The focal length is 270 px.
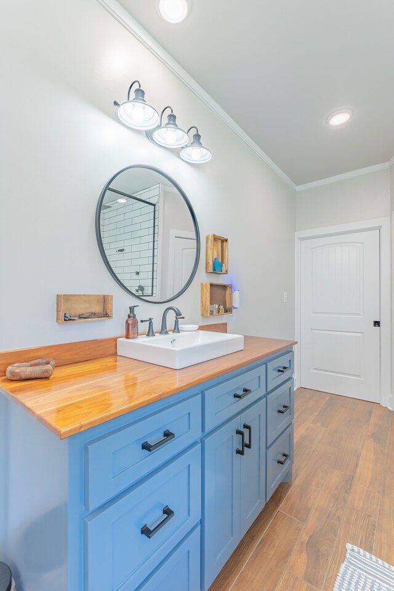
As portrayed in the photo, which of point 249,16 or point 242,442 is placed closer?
point 242,442

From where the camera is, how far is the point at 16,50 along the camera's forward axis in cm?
104

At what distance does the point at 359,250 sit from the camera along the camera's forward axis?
3146mm

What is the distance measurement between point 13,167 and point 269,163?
8.12 ft

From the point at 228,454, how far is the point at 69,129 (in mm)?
1546

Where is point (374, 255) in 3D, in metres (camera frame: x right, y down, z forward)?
(1.99, -0.45, 3.04)

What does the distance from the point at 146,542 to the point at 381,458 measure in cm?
202

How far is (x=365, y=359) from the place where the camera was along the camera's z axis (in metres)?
3.12

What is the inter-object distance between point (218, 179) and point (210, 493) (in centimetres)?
197

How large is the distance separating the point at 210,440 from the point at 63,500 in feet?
1.76

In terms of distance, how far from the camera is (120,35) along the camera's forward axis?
1395 millimetres

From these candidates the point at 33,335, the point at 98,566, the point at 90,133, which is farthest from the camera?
the point at 90,133

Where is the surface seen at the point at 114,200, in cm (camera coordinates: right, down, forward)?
(-41, -48, 136)

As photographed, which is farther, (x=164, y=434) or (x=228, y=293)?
(x=228, y=293)

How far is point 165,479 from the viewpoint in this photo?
2.71ft

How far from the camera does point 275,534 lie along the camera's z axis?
137cm

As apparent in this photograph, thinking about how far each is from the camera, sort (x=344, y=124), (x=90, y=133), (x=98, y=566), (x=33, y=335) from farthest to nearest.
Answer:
(x=344, y=124) > (x=90, y=133) > (x=33, y=335) > (x=98, y=566)

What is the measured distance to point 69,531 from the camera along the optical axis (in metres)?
0.61

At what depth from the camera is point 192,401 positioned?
941 millimetres

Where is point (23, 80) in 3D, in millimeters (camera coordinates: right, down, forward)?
(-677, -835, 1056)

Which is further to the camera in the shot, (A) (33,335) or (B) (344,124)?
(B) (344,124)

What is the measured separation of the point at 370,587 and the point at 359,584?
0.04 metres

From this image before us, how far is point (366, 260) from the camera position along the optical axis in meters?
3.10
